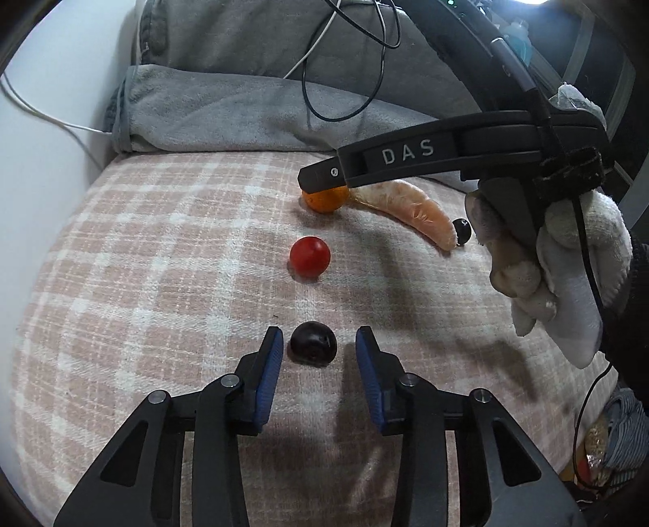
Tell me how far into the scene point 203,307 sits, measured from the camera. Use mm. 127 millimeters
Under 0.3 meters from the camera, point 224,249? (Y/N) Y
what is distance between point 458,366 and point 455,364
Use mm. 4 millimeters
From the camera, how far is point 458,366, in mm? 140 millimeters
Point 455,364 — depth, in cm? 14.0 centimeters
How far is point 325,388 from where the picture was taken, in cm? 11.6 centimeters
